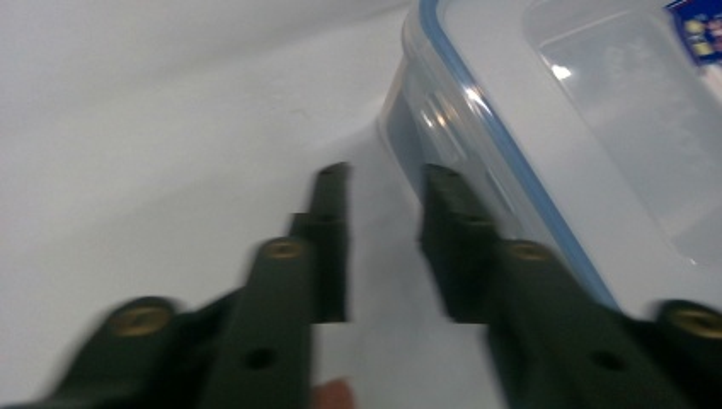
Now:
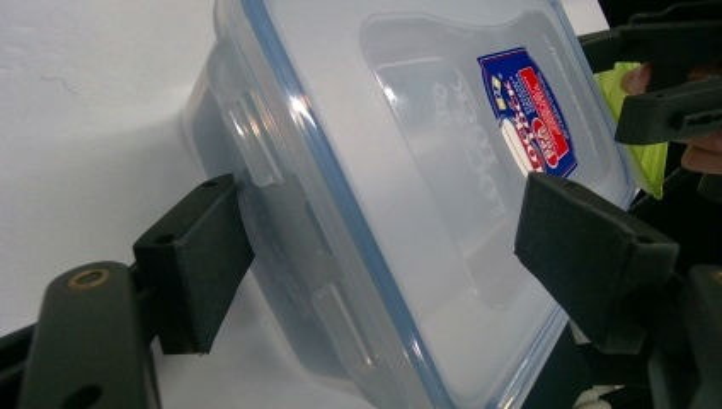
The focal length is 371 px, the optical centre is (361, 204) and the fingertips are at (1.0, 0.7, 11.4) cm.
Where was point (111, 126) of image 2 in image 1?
[332, 137]
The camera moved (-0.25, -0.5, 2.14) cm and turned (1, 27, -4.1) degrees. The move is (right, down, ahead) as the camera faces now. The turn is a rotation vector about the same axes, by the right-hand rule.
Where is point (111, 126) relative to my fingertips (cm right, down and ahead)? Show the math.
In image 1: (332, 137)
Lens distortion: small, but there's too little parallax to triangulate reliably
Depth ≈ 11.2 cm
Right of the camera = (x − centre x) × depth ÷ focal length = (111 − 361) × 11.2 ÷ 371 = -7.5 cm
Down from the camera = (y − centre y) × depth ÷ focal length = (126 − 204) × 11.2 ÷ 371 = -2.4 cm
Offset = (right, down, depth) − fingertips = (-7.5, -2.4, 11.2) − (1.0, 0.7, 11.4) = (-8.5, -3.1, -0.2) cm
Is that point where the fingertips would close? no
